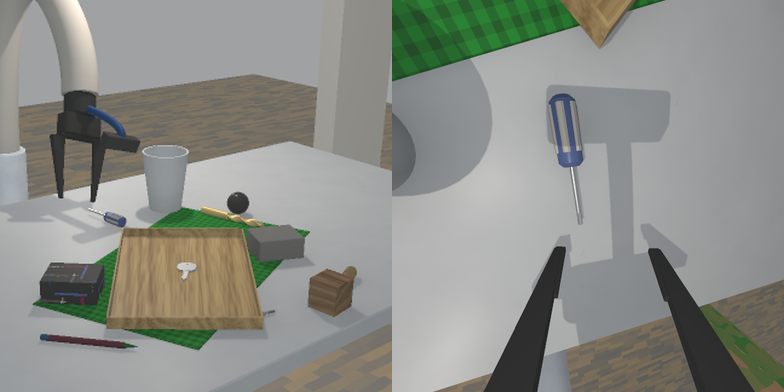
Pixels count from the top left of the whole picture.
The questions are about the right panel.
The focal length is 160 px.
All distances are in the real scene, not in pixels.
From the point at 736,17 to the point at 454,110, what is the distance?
236mm

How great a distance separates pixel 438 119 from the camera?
97mm

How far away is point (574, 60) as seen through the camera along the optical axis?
0.111 m

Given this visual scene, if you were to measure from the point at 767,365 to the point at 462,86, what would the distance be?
5.834 ft

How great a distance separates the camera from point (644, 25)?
0.391 feet

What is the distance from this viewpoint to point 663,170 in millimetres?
150

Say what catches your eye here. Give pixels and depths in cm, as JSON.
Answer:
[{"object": "screwdriver", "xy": [567, 138], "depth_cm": 10.2}]

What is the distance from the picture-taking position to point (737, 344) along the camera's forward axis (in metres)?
1.065

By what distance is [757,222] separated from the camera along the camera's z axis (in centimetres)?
20.9

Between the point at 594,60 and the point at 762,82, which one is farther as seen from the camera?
the point at 762,82

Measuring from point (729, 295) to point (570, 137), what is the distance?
0.981 ft

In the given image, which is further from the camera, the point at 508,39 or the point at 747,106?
the point at 747,106

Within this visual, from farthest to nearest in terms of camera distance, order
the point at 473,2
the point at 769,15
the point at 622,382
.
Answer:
the point at 622,382 > the point at 769,15 > the point at 473,2

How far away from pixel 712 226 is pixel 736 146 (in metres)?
0.091

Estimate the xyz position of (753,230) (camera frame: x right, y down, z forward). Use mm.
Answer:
(217, 44, 210)

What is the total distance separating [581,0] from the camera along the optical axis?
0.092m

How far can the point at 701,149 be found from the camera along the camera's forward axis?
158 mm

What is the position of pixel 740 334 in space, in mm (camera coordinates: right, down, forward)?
(1067, 965, 1126)
